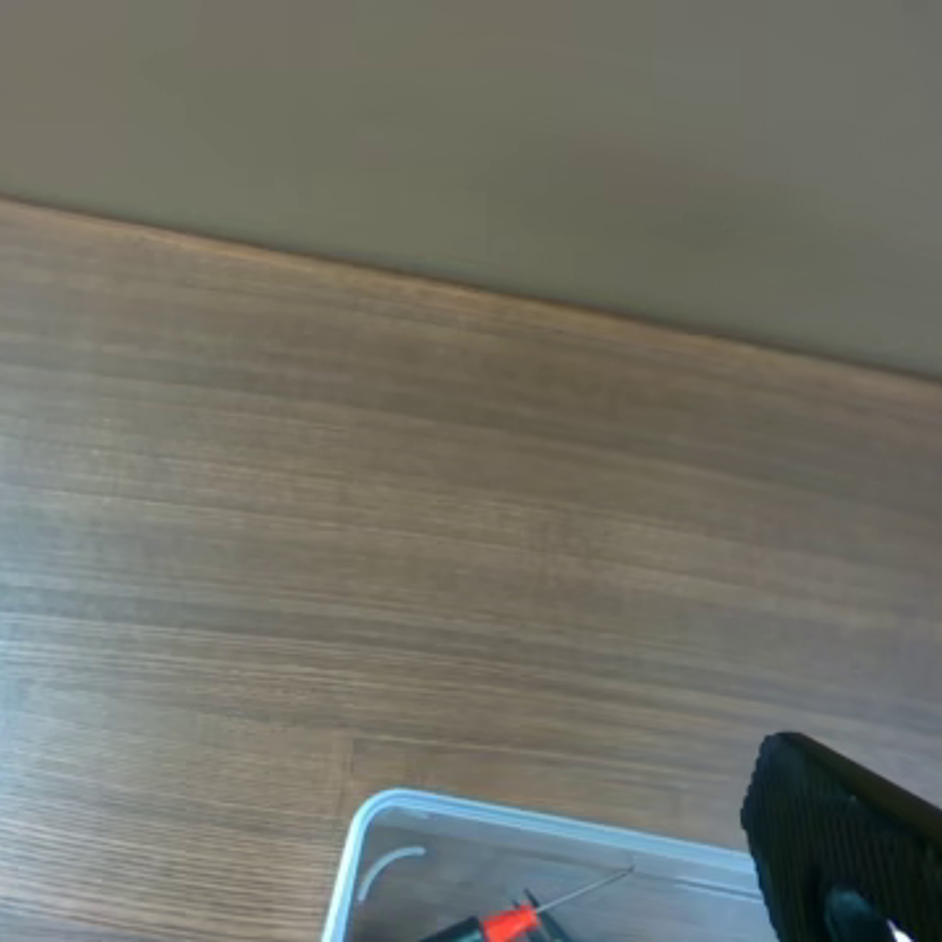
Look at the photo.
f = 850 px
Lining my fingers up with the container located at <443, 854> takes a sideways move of 4.3 cm to the right.
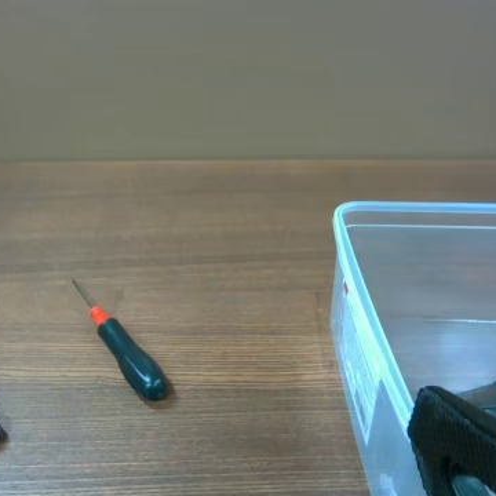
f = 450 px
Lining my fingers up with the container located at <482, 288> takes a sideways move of 20.6 cm to the right.
